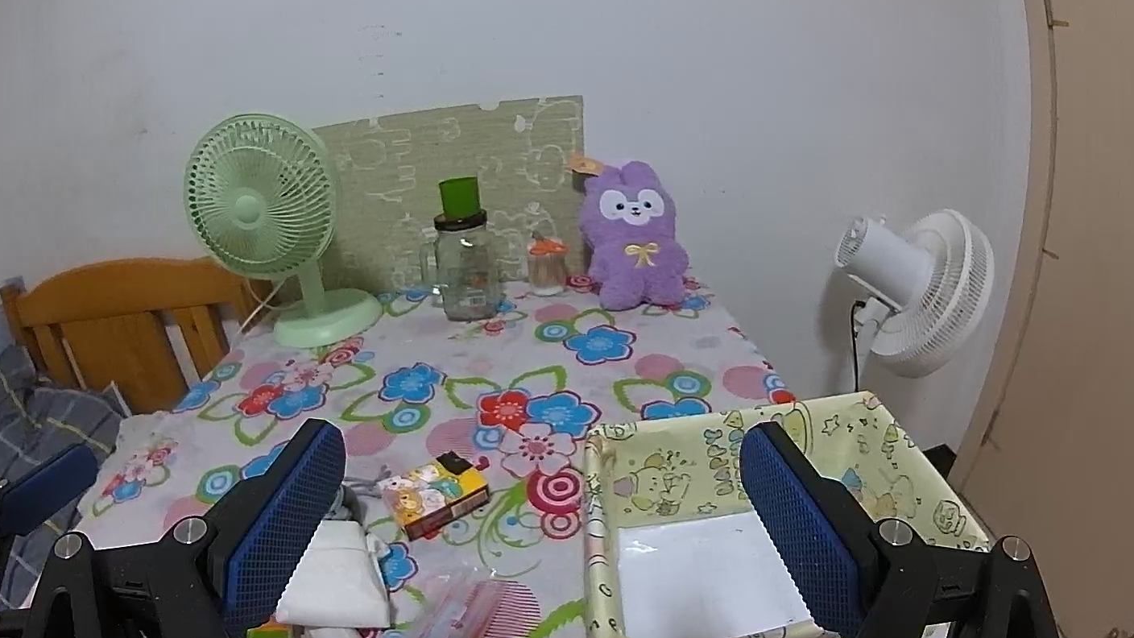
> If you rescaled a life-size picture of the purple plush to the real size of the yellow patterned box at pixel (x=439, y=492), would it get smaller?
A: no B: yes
B
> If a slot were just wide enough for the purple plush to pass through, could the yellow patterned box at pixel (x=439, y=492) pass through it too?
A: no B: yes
B
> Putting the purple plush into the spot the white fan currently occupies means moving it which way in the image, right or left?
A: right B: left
A
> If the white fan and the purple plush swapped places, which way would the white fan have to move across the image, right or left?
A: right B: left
B
